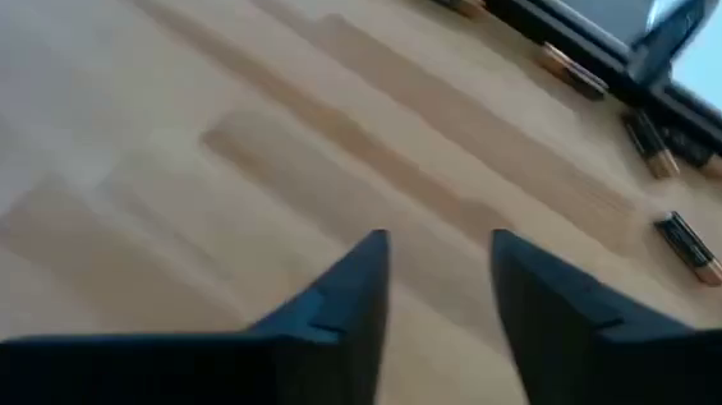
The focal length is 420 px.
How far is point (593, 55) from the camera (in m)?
0.26
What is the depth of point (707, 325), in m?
0.24
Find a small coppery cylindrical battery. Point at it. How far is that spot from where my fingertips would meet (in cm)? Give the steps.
Where the fingertips would meet: pixel (446, 246), depth ≈ 10.9 cm
Small coppery cylindrical battery: pixel (672, 226), depth ≈ 24.9 cm
Ahead = object depth - fingertip depth = 24.9 - 10.9 = 14.0 cm
Right of the fingertips ≈ 15.1 cm
Down from the fingertips ≈ 1.3 cm
Straight-line distance = √(ahead² + right² + down²) = √(14.0² + 15.1² + 1.3²) = 20.6 cm
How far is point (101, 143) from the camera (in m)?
0.21
